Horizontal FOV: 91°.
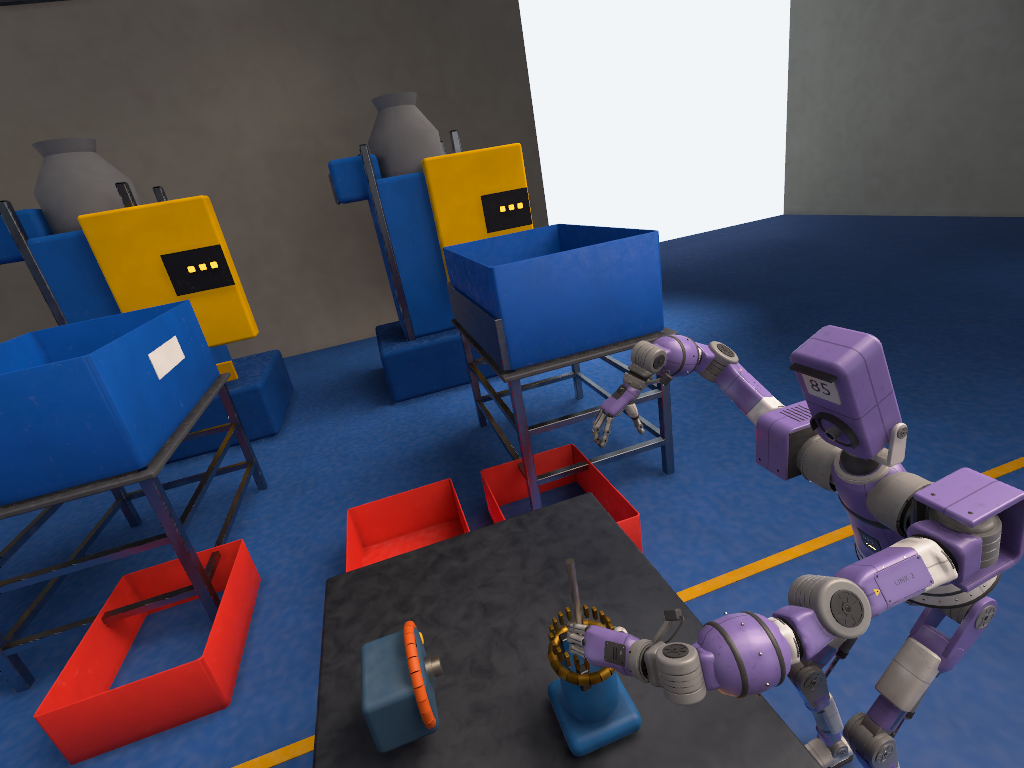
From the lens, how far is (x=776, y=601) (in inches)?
86.80

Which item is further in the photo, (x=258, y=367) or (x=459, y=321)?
(x=258, y=367)

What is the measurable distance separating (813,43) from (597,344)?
471.64 inches

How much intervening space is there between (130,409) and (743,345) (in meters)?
4.890

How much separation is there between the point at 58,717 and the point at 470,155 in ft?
14.988

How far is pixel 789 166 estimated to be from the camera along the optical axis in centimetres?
1191.7

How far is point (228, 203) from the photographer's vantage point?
6.788m

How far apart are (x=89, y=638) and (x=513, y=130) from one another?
24.508 ft

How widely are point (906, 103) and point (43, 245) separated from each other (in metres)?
12.761

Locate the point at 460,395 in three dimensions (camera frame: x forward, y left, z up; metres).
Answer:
(5.033, 0.516, -0.115)

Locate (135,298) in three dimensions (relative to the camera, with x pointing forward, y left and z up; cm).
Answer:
(425.0, 318.5, 72.3)

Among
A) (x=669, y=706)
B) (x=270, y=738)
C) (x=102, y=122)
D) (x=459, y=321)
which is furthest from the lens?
(x=102, y=122)

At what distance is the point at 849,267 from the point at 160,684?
8.357m

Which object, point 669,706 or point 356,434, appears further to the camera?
point 356,434

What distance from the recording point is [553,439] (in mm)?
3882

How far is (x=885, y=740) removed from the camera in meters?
1.212

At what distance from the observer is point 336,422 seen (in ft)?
16.163

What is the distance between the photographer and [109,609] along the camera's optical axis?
2528 mm

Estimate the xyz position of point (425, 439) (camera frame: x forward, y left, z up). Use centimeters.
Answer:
(425.4, 73.2, -47.0)

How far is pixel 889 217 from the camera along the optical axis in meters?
9.806

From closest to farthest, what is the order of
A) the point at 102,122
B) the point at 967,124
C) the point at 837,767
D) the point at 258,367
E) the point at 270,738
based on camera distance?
the point at 837,767 < the point at 270,738 < the point at 258,367 < the point at 102,122 < the point at 967,124

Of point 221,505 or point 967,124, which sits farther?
point 967,124

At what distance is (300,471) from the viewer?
409.7 cm
